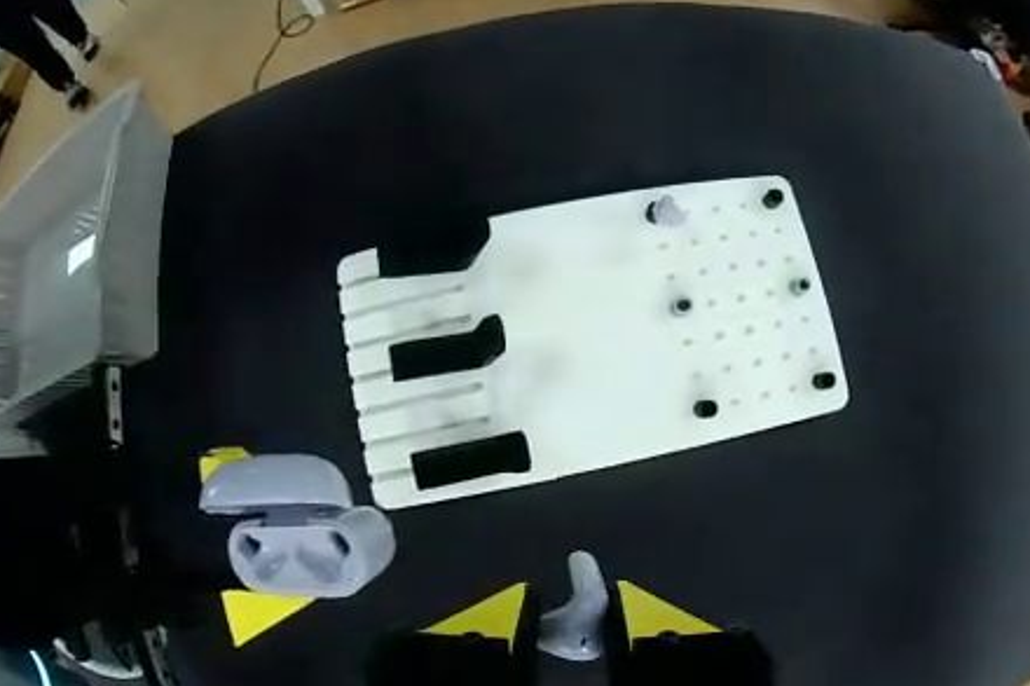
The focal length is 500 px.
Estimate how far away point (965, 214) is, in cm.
29.8
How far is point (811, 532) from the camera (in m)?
0.286
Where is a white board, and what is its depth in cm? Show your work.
Position in the image: (642, 321)
Edge pixels: (558, 205), (615, 464)
Apparent size = √((615 − 558)² + (464 − 205)²) = 265 px
Real size ≈ 15.6 cm
Distance from the camera = focal length × real size ÷ apparent size = 500 × 15.6 ÷ 265 = 29.4 cm
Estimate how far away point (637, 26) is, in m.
0.293
